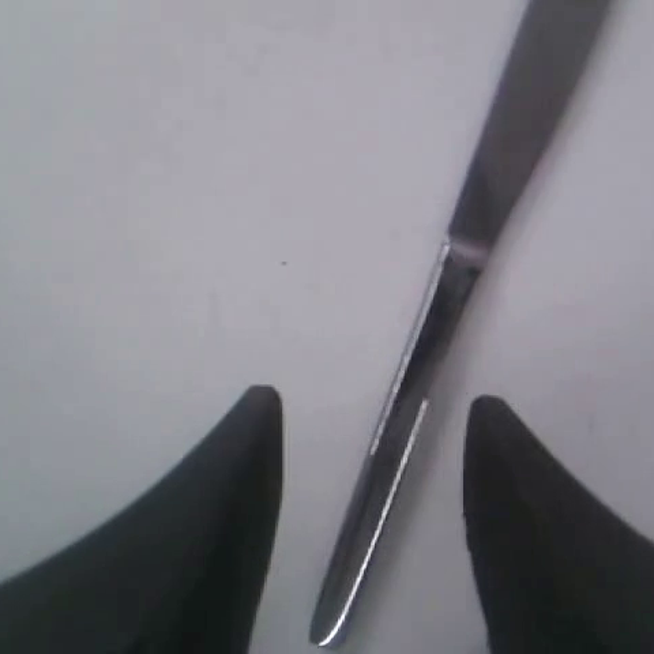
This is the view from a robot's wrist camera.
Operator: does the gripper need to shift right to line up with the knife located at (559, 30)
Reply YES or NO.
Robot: YES
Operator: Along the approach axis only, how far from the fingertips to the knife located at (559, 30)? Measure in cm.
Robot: 7
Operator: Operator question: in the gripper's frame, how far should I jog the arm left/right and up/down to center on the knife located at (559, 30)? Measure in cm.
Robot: right by 4, then up by 8
